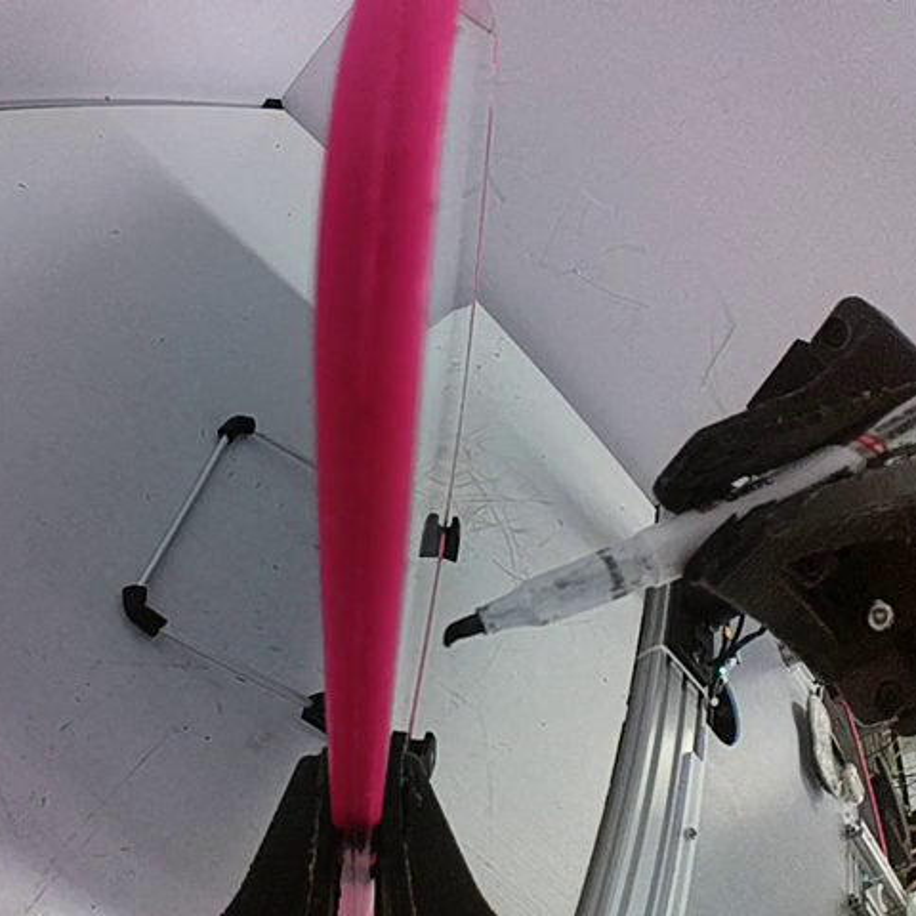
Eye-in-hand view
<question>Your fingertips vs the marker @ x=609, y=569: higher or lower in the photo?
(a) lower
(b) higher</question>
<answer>(a) lower</answer>
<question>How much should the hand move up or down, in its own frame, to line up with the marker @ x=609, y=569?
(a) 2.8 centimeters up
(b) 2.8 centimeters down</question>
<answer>(a) 2.8 centimeters up</answer>
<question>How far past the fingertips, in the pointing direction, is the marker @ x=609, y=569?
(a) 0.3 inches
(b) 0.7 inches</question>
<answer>(b) 0.7 inches</answer>
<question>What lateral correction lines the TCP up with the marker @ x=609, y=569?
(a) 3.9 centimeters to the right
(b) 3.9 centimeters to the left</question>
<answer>(a) 3.9 centimeters to the right</answer>
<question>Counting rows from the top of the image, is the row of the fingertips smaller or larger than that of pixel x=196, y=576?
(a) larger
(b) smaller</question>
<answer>(a) larger</answer>
